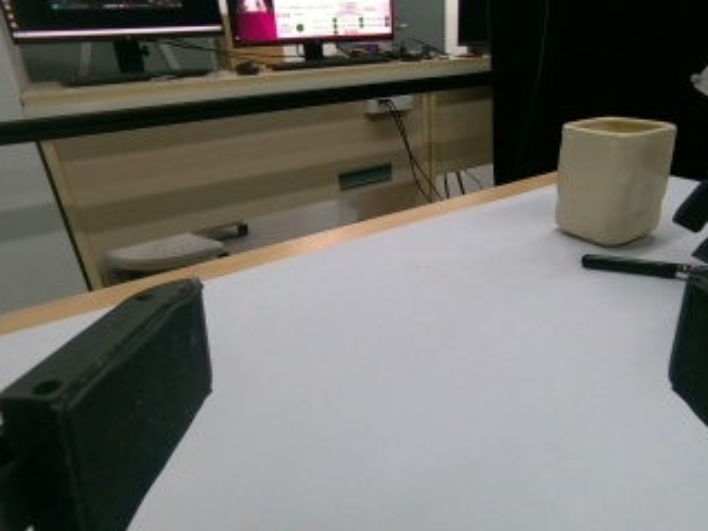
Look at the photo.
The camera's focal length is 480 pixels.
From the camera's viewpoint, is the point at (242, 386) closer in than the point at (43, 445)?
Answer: no
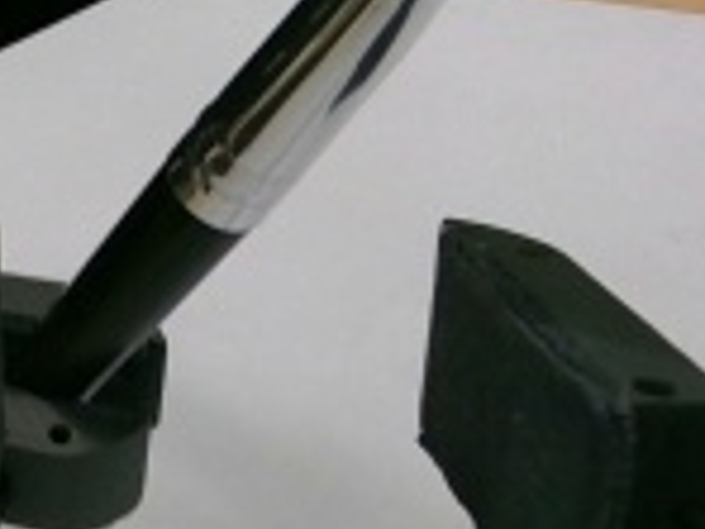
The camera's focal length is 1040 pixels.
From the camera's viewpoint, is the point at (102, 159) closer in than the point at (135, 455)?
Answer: no
